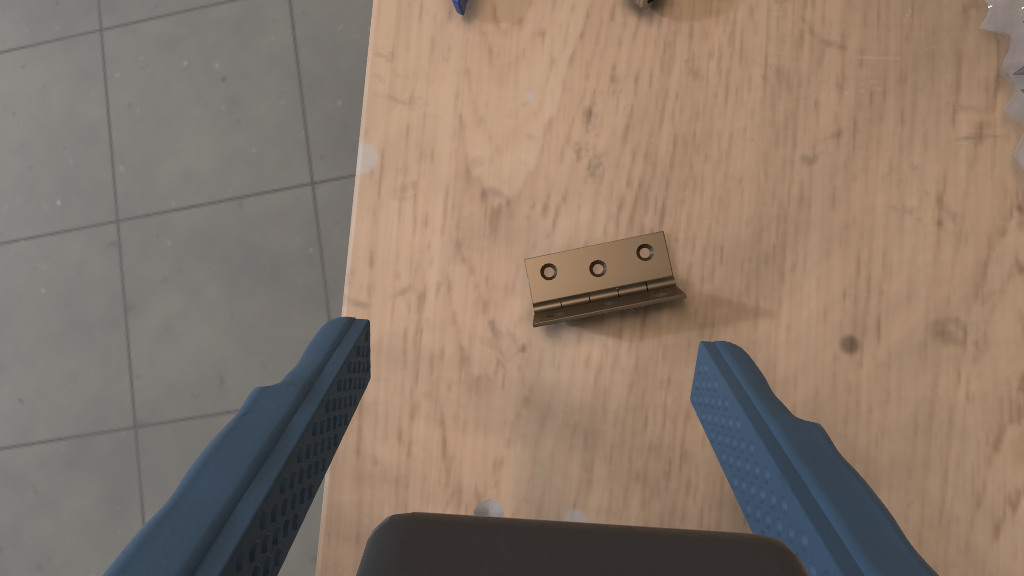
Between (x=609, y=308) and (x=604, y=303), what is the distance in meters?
0.01

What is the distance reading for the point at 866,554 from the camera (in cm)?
9.4

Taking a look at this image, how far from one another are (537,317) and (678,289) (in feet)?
0.20

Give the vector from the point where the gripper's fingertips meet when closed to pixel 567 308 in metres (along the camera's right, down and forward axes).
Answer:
(0.019, -0.009, 0.126)

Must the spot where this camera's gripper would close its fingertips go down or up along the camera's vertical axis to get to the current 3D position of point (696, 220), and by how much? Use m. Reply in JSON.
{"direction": "up", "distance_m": 0.048}

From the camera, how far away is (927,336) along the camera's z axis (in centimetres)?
28.3

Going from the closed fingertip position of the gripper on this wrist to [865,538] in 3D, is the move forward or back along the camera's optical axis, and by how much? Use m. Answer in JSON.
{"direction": "back", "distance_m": 0.071}

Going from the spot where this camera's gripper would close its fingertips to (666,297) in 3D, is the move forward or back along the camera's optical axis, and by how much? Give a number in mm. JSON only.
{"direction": "forward", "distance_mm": 105}

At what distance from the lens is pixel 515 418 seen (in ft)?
0.98

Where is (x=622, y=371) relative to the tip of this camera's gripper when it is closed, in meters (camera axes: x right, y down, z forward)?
(0.044, 0.019, 0.129)

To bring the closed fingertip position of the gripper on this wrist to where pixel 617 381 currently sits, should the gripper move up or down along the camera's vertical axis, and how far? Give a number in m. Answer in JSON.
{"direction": "down", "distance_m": 0.024}

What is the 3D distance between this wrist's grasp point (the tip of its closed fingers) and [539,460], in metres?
0.14

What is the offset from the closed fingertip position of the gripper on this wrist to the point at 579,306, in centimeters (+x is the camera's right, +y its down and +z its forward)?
(2.4, -1.0, 12.5)

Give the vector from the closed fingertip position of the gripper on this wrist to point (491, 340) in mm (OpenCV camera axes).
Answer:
(-15, 6, 137)

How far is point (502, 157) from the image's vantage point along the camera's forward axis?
31.3 centimetres

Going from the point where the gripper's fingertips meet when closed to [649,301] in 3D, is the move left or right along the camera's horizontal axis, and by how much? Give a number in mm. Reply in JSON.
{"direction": "right", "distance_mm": 51}

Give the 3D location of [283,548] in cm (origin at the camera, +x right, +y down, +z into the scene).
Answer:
(-3.7, 4.2, 10.8)

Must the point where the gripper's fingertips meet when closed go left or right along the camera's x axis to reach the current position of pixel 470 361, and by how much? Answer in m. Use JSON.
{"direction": "left", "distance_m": 0.024}

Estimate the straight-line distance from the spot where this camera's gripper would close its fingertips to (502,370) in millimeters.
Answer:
137

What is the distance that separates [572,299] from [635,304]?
3.3cm
